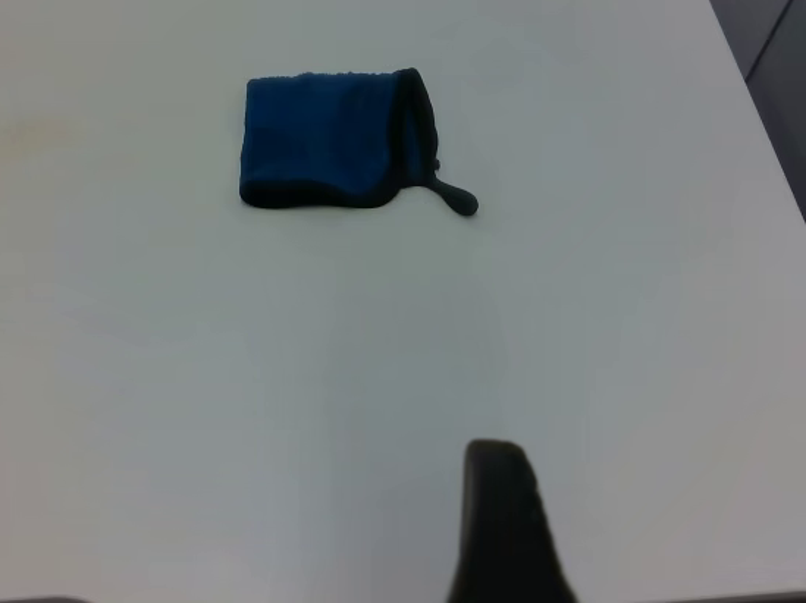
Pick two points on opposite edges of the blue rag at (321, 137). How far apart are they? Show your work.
Actual size ≈ 12.4 cm
Endpoints: (246, 135), (436, 142)
Size in pixels = √((436 − 246)² + (142 − 135)²) = 190 px
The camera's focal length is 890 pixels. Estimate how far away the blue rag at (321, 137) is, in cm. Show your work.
Distance = focal length × actual size ÷ size in pixels = 890 × 12.4 ÷ 190 = 58.1 cm
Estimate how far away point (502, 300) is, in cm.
52.5
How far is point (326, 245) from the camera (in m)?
0.548
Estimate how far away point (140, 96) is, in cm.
62.0
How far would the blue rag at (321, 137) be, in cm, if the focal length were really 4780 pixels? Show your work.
Distance = focal length × actual size ÷ size in pixels = 4780 × 12.4 ÷ 190 = 312.0 cm
